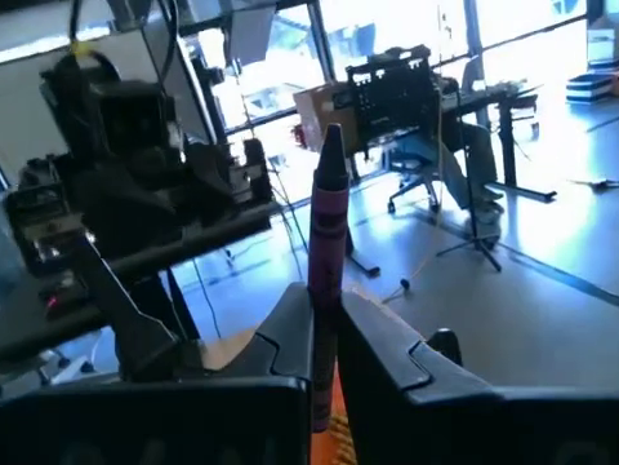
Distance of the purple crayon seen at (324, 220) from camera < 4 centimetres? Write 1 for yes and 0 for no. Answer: 0
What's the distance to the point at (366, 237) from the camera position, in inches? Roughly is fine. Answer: About 124 inches
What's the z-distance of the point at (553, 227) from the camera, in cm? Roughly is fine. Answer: About 255 centimetres
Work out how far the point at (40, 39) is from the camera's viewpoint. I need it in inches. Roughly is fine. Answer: About 112 inches
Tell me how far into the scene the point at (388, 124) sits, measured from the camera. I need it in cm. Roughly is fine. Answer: About 231 centimetres
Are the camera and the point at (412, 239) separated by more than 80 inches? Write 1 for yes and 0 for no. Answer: 1
